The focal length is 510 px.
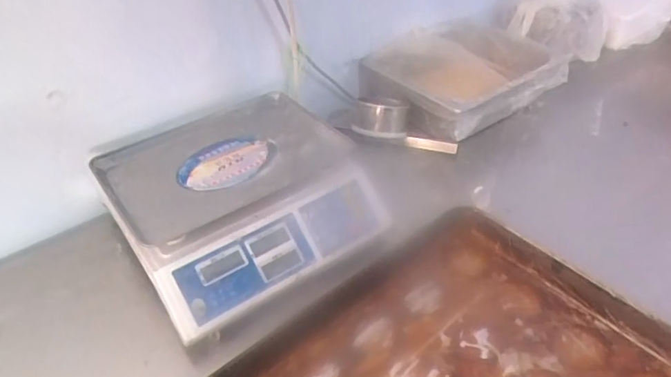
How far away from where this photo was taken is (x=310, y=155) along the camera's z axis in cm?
78.7

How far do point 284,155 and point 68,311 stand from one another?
367 mm

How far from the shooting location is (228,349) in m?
0.661

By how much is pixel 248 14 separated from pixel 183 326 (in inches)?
21.54

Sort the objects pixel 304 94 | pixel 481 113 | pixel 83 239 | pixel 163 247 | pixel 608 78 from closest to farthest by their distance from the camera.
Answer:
pixel 163 247
pixel 83 239
pixel 481 113
pixel 304 94
pixel 608 78

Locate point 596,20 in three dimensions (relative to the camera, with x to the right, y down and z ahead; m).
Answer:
(0.595, -0.383, 1.170)

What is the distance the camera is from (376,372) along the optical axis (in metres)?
0.632

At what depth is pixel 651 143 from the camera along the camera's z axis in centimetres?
101.2

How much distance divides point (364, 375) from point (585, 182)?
22.26 inches

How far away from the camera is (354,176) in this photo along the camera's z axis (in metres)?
0.788

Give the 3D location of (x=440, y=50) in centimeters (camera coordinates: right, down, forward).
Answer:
(21.1, -27.9, 103.7)

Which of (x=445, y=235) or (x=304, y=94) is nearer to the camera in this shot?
(x=445, y=235)

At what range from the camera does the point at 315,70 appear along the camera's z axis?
0.984 m

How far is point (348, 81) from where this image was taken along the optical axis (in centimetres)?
102.0

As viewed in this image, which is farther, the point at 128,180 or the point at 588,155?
the point at 588,155

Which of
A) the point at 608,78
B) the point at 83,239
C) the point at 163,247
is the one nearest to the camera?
the point at 163,247

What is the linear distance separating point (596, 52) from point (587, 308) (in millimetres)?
757

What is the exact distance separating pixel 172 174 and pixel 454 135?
1.662 feet

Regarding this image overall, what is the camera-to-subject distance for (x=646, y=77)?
1182 mm

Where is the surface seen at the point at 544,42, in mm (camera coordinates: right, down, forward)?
(465, -325, 1143)

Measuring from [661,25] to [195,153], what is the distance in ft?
4.000

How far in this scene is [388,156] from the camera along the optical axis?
34.55 inches

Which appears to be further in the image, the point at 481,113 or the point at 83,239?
the point at 481,113
